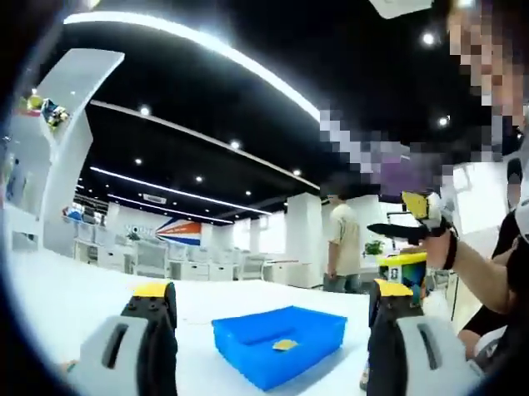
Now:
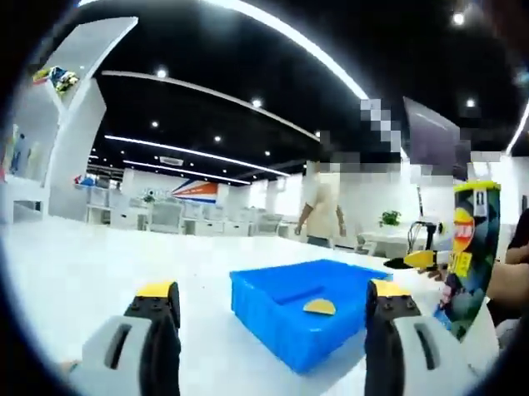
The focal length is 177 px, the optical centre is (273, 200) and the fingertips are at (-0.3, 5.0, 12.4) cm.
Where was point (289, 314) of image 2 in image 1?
[259, 351]
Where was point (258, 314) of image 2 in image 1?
[237, 351]
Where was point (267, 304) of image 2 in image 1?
[242, 344]
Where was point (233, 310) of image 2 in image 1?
[217, 348]
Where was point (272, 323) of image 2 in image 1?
[248, 358]
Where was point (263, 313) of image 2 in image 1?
[241, 350]
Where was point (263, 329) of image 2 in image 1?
[241, 362]
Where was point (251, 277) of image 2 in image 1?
[229, 324]
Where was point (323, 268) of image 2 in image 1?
[290, 314]
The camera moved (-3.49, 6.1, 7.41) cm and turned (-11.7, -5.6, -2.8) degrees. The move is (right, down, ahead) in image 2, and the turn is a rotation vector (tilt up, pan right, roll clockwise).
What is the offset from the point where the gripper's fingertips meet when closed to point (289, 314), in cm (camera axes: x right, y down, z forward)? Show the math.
Match in image 1: (259, 351)
Lens distortion: too large to triangulate
Estimated depth ≈ 14.2 cm
Right of the camera ≈ 1.6 cm
Down from the camera ≈ 10.8 cm
Offset = (right, down, depth) - fingertips = (1.6, 10.8, 14.2) - (-0.3, 5.0, 12.4) = (1.9, 5.8, 1.8) cm
Is that point where the fingertips would close? no
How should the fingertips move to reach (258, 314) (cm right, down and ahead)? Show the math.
Match in image 1: (237, 351)
Lens distortion: too large to triangulate
Estimated depth ≈ 17.7 cm
Right of the camera ≈ -1.7 cm
Down from the camera ≈ 13.5 cm
Offset = (right, down, depth) - fingertips = (-1.7, 13.5, 17.7) - (-0.3, 5.0, 12.4) = (-1.4, 8.5, 5.3) cm
Is that point where the fingertips would close? no
